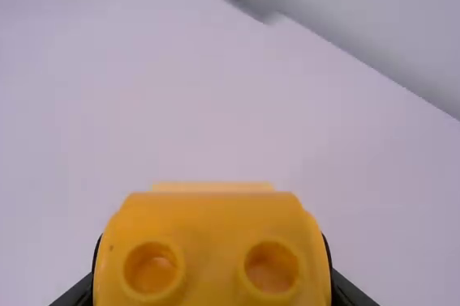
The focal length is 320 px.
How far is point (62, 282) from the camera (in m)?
0.208
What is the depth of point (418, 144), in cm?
29.8
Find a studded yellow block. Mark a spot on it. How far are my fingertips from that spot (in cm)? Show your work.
Where the fingertips would meet: at (214, 285), depth: about 9.5 cm
Studded yellow block: at (212, 272), depth: about 6.6 cm
Ahead = object depth - fingertip depth = 6.6 - 9.5 = -2.9 cm
Right of the fingertips: about -0.1 cm
Down from the fingertips: about -1.3 cm
Distance = sqrt(ahead^2 + right^2 + down^2) = sqrt((-2.9)^2 + (-0.1)^2 + (-1.3)^2) = 3.2 cm
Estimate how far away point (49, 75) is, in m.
0.282
